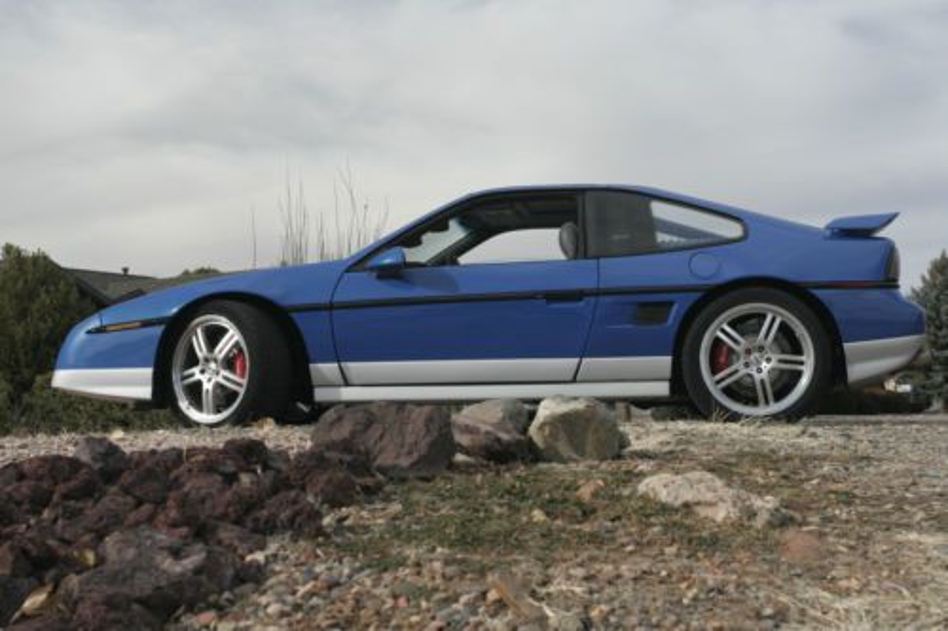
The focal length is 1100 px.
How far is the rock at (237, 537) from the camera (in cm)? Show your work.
Edge pixels: (211, 528), (262, 550)
Physical span ≈ 17.6 cm
Span in the image = sqrt((262 - 211)^2 + (550 - 528)^2) = 56 px
Depth = focal length * physical span / span in the image = 1100 * 17.6 / 56 = 345.7 cm
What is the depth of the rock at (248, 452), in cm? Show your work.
Edge pixels: (223, 451), (267, 451)
Physical span ≈ 17.0 cm
Span in the image = 267 - 223 = 44 px
Depth = focal length * physical span / span in the image = 1100 * 17.0 / 44 = 425.0 cm
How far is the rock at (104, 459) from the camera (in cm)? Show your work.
Edge pixels: (80, 439), (123, 472)
Physical span ≈ 20.8 cm
Span in the image = sqrt((123 - 80)^2 + (472 - 439)^2) = 54 px
Depth = focal length * physical span / span in the image = 1100 * 20.8 / 54 = 423.7 cm
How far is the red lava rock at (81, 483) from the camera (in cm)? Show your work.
Edge pixels: (57, 499), (94, 470)
Physical span ≈ 16.8 cm
Span in the image = sqrt((94 - 57)^2 + (499 - 470)^2) = 47 px
Depth = focal length * physical span / span in the image = 1100 * 16.8 / 47 = 393.2 cm
